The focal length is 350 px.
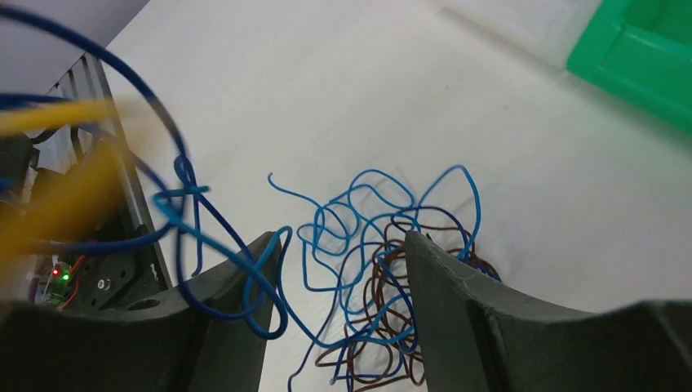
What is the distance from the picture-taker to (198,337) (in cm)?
6.8

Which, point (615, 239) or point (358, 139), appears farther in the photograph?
point (358, 139)

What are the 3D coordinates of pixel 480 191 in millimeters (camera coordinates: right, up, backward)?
(82, 3, -213)

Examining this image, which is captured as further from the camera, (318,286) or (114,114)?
(114,114)

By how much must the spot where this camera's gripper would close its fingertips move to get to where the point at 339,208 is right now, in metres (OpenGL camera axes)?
(-0.002, 0.009, -0.101)

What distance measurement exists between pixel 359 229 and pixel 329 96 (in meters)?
0.12

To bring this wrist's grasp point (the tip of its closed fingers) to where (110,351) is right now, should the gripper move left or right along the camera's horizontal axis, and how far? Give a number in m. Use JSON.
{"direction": "left", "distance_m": 0.030}

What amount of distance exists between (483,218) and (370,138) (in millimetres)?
99

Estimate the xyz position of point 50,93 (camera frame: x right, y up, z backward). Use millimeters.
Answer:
(-445, 157, -528)

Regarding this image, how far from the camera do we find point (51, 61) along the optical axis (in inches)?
20.24

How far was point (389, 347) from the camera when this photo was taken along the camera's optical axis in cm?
20.5

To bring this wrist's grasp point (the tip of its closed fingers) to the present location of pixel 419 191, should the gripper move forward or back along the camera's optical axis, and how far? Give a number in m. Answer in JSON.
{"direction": "forward", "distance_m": 0.081}

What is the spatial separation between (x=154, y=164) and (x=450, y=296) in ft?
1.18

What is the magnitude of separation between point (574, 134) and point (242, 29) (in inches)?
12.83

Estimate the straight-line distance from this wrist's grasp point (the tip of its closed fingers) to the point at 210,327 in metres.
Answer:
0.08

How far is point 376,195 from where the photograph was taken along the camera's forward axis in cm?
24.2

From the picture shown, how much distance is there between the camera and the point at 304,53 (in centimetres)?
31.9

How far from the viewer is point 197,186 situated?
12.28 inches

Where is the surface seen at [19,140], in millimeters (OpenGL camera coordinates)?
(-261, 46, -282)

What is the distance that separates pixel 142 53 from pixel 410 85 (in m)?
0.38

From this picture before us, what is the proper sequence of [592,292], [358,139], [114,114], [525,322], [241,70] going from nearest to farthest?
[525,322] → [592,292] → [358,139] → [241,70] → [114,114]

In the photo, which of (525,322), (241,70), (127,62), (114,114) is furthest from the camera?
(127,62)

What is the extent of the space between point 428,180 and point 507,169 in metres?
0.05

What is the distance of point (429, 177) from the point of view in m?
0.23

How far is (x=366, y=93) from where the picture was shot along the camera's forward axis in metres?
0.27

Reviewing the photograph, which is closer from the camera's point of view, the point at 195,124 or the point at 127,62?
the point at 195,124

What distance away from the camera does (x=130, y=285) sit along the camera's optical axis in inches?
12.25
